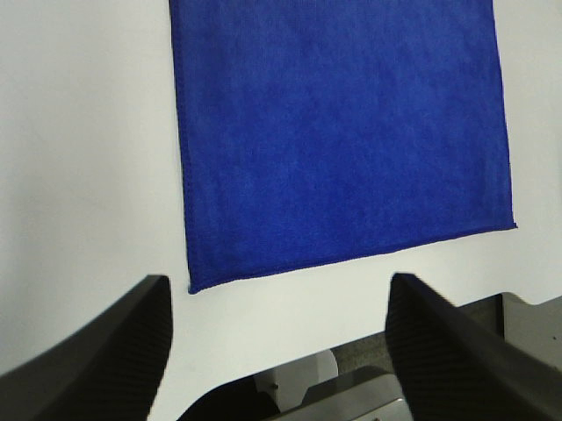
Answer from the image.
Need depth of pixel (469, 17) from the camera.
41.4 cm, roughly.
Locate the towel and estimate the distance from the camera (cm). (Use 'missing' if it's out of view.)
(343, 132), 32.0 cm
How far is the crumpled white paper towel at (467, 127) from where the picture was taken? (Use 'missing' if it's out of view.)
missing
